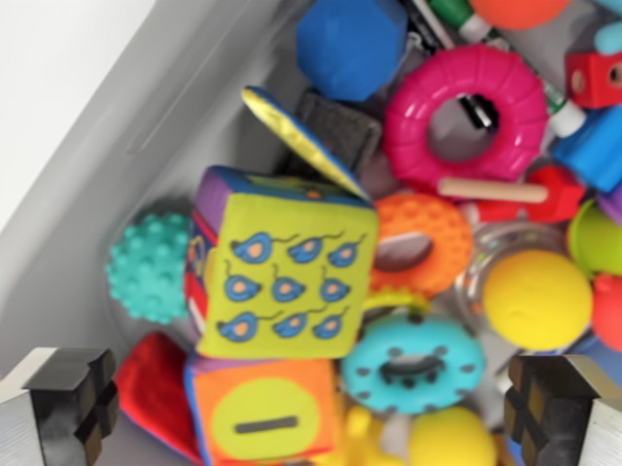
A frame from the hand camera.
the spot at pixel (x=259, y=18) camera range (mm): 253
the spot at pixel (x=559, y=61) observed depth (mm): 305
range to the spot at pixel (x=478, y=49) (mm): 270
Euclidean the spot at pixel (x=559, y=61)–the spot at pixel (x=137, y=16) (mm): 260
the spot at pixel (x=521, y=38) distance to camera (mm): 300
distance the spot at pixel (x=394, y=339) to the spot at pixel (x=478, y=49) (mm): 175
